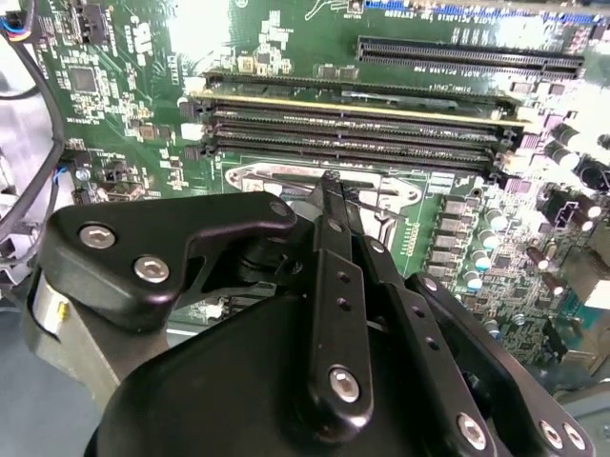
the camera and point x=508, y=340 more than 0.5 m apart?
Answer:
Nope
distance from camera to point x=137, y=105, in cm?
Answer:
18.8 cm
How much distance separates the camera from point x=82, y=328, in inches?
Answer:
2.7 in
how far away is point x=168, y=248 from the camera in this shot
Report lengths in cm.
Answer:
7.8 cm
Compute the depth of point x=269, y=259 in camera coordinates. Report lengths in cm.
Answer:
10.9 cm
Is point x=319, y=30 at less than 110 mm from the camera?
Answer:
Nope
